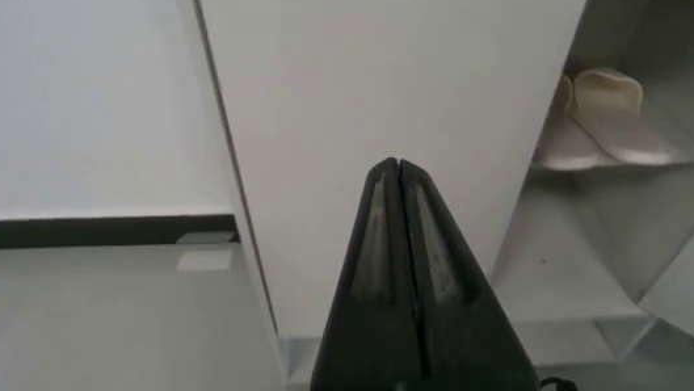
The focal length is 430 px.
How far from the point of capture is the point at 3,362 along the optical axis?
0.722 metres

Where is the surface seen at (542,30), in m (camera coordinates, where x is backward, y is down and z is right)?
(-0.303, -0.120, 0.142)

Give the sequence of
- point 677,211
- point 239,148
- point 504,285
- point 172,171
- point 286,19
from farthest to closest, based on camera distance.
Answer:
point 172,171
point 504,285
point 677,211
point 239,148
point 286,19

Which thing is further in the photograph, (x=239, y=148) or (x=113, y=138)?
(x=113, y=138)

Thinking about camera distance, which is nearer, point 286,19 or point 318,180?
point 286,19

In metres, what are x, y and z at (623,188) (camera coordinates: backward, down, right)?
(-0.653, -0.011, 0.437)

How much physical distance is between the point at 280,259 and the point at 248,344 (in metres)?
0.366

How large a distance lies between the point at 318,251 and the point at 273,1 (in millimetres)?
250

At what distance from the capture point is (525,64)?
0.321 metres

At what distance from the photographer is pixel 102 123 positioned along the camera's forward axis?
2.346 feet

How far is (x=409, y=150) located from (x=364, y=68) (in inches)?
3.45

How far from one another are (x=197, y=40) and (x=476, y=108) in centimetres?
21.5

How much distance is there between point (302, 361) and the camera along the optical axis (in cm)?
68.9

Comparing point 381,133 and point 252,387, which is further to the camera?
point 252,387

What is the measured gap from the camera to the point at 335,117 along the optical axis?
335 millimetres

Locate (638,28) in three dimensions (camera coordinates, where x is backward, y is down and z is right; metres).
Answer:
(-0.629, -0.257, 0.447)

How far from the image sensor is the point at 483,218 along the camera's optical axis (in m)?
0.436

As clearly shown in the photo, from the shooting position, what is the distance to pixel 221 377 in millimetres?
699

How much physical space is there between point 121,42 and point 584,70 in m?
0.656

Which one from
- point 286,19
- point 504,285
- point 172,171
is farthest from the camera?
point 172,171

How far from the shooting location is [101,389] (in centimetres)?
68.7

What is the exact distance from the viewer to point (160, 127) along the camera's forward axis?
0.725 meters

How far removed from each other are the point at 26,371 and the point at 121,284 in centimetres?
19.2
